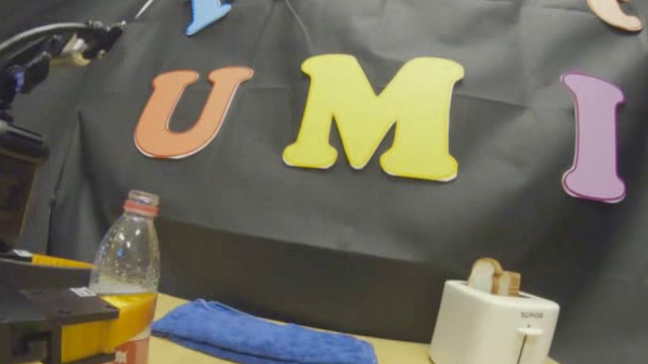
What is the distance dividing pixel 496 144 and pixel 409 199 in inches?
8.30

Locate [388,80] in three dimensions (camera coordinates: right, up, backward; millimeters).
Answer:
(132, 250, -708)

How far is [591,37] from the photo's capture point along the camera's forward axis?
1.912 ft

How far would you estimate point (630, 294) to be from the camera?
1.447 ft

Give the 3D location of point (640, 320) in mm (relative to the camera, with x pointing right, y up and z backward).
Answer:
(629, -273, -415)

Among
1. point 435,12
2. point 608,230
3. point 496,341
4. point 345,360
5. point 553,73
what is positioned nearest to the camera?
point 496,341

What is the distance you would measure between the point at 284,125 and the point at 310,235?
27.3 cm

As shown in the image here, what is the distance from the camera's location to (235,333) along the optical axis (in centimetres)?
47.0

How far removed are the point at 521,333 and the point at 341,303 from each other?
354mm

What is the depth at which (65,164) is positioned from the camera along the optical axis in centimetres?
80.2

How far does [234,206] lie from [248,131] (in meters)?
0.188

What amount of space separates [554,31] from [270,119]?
71.5 cm

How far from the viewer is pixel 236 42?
2.840 ft

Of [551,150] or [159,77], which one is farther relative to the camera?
[159,77]

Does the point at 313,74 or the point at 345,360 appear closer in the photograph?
the point at 345,360

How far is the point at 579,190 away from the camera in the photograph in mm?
515

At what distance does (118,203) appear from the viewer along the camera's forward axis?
75.9 cm

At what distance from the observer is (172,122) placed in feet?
2.652

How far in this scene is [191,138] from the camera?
30.45 inches

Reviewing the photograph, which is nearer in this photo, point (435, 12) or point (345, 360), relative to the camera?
point (345, 360)

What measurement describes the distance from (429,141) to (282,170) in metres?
0.295

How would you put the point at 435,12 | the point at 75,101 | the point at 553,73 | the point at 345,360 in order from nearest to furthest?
the point at 345,360
the point at 553,73
the point at 435,12
the point at 75,101

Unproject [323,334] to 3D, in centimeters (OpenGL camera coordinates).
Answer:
(-0.4, -28.6, -52.8)
